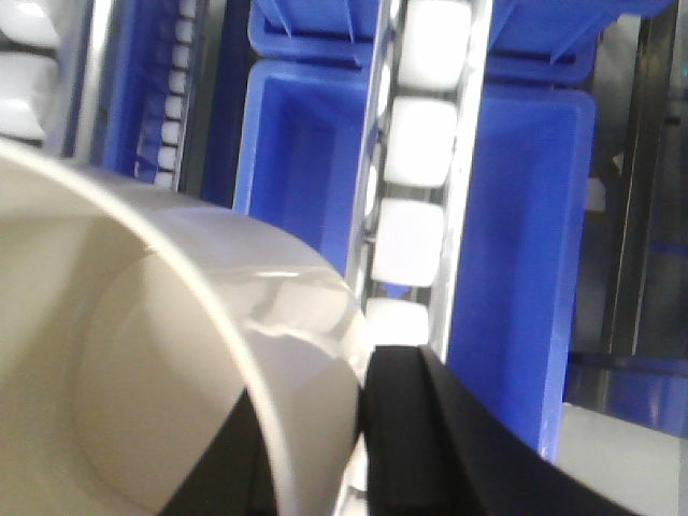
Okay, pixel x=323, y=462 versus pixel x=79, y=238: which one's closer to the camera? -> Pixel x=323, y=462.
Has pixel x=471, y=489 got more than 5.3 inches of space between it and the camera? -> No.
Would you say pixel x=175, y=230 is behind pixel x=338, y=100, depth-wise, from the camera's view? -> No.
